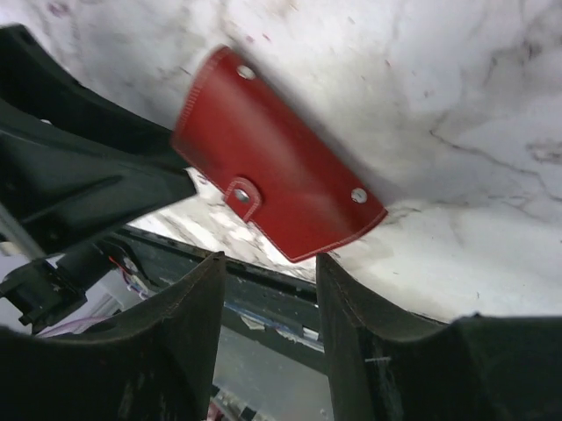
Prompt: From the camera's point of view, is the spot at pixel 52,41 more than 20cm away? Format: JSON
Response: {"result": true}

Prompt: Distance, the spot at pixel 107,225 to the spot at pixel 374,384? Answer in centimeters. No need to be exact. Format: JSON
Response: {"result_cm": 16}

Prompt: Range to the spot at pixel 522,193? Answer in centimeters. No need to be exact. Format: JSON
Response: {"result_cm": 13}

Prompt: quick check: the spot at pixel 387,195 or the spot at pixel 374,384 closer to cam? Format: JSON
Response: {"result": "spot at pixel 374,384"}

Prompt: Let me check the distance from the spot at pixel 522,193 to the spot at pixel 52,41. Answer in centimeters. No need to be exact. Format: JSON
Response: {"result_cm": 30}

Prompt: between the spot at pixel 29,331 and the spot at pixel 107,225 which is further from camera
Format: JSON
Response: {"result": "spot at pixel 29,331"}

